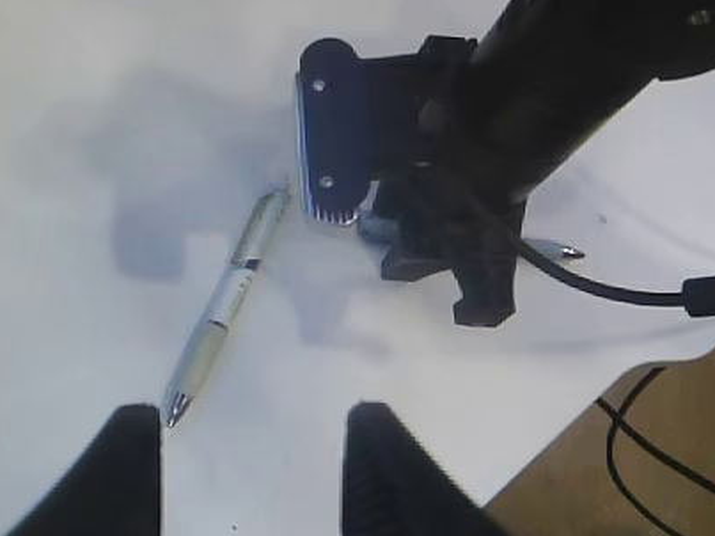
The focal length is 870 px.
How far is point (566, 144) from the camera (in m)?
0.320
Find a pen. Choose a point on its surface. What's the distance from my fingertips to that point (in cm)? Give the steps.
Where the fingertips would meet: pixel (254, 467), depth ≈ 12.0 cm
Pen: pixel (212, 332), depth ≈ 42.8 cm
Ahead = object depth − fingertip depth = 42.8 − 12.0 = 30.8 cm
Right of the fingertips ≈ -1.5 cm
Down from the fingertips ≈ 1.5 cm
Straight-line distance = √(ahead² + right² + down²) = √(30.8² + (-1.5)² + 1.5²) = 30.9 cm
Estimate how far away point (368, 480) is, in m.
0.100
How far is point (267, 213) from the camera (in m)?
0.457
